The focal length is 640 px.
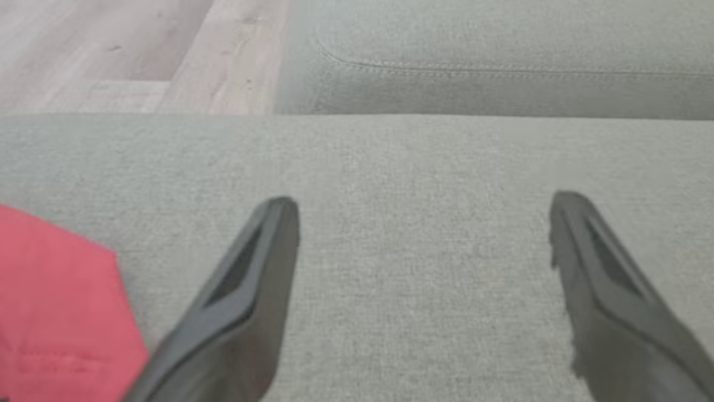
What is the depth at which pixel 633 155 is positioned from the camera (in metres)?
0.348

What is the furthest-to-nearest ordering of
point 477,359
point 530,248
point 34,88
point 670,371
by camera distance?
point 34,88
point 530,248
point 477,359
point 670,371

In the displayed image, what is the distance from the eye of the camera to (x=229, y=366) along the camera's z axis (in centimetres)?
7.9

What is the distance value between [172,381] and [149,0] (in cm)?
166.9

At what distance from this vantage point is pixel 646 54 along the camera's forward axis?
1.822 ft

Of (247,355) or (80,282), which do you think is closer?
(247,355)

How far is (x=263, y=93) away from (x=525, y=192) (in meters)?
0.941

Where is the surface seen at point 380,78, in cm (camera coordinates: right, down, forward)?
(2.1, -10.5, 54.4)

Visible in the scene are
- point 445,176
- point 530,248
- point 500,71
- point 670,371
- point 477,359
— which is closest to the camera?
point 670,371

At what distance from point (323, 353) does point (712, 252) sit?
0.175 metres

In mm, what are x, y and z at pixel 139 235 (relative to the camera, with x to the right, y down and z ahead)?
(-94, 15, 288)

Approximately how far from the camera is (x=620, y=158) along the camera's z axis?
1.131 feet

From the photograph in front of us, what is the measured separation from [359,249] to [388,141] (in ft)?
0.354

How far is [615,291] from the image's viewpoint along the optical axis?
0.081 m

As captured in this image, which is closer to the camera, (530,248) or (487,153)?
(530,248)

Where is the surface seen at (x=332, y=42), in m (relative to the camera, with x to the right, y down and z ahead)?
(-0.022, -0.144, 0.575)

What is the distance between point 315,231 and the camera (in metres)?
0.287

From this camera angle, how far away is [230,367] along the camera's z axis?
79 mm

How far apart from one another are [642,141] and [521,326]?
0.624 ft

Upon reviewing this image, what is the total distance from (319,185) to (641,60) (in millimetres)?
380

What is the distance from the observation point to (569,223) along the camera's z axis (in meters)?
0.095

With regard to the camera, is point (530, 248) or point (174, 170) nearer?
point (530, 248)

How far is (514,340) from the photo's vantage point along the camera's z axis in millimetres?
233
